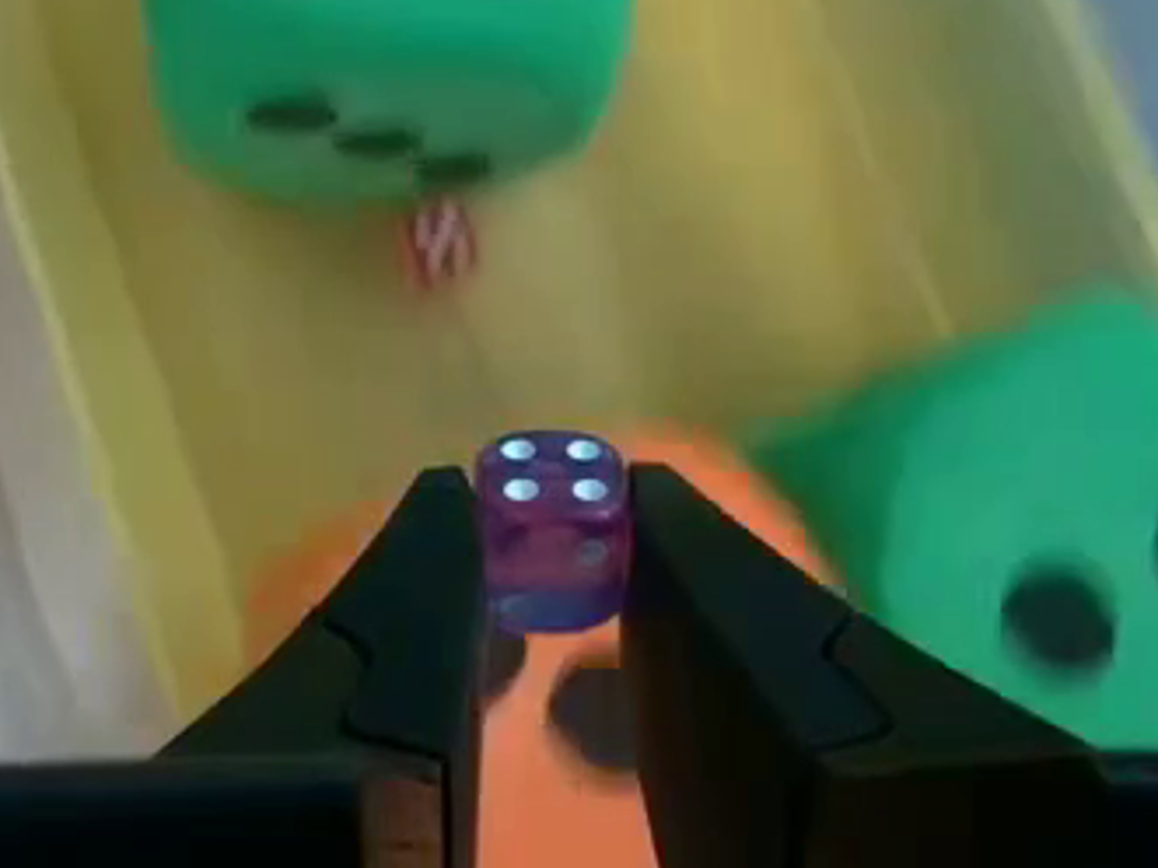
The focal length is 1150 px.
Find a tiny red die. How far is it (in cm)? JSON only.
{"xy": [439, 243], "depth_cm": 24.0}
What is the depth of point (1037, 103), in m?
0.26
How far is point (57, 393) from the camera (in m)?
0.23
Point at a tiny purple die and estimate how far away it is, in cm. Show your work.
Pixel: (551, 530)
Edges: (548, 430), (560, 633)
Size in the image = sqrt((560 - 548)^2 + (633 - 430)^2) = 203 px
Physical size: about 1.8 cm
Depth = focal length * physical size / size in the image = 1150 * 1.8 / 203 = 10.2 cm
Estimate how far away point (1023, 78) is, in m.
0.26
